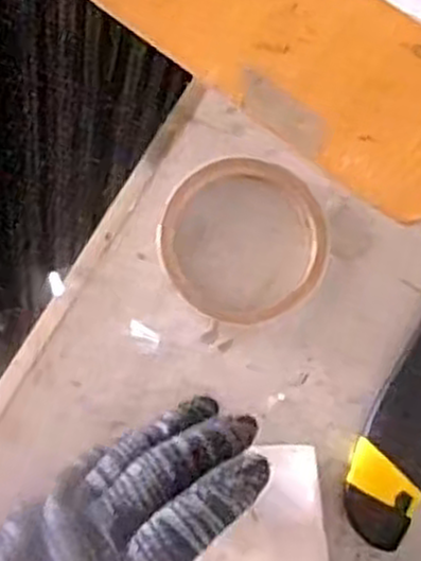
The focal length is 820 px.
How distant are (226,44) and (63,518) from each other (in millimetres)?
215

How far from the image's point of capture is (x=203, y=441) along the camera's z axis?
38.1 cm

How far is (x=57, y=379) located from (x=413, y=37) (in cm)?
25.1

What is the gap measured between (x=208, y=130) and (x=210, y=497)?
205mm

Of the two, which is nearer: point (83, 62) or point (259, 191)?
point (259, 191)

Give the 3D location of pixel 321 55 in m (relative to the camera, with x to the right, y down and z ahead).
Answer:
(0.051, -0.102, 0.362)

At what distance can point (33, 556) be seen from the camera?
359 millimetres

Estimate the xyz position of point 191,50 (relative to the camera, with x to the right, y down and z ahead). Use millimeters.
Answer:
(-9, -104, 360)

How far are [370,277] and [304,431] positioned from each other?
0.296 feet

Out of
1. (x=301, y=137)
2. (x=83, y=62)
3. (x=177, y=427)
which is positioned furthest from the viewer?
(x=83, y=62)

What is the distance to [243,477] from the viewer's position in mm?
366

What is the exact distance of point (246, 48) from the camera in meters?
0.361

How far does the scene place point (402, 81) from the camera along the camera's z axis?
14.20 inches

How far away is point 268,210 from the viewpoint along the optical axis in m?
0.451

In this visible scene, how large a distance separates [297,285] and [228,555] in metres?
0.138

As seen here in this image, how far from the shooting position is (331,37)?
1.192 ft

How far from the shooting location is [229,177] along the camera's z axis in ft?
1.478

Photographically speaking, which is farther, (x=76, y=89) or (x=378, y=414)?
(x=76, y=89)

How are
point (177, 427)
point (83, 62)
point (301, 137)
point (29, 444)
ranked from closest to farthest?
point (301, 137), point (177, 427), point (29, 444), point (83, 62)

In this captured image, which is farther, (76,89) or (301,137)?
(76,89)

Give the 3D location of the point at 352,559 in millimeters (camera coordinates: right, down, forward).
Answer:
(72, 139, 436)

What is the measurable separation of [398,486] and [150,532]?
140 mm

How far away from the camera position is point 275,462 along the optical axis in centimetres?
43.7
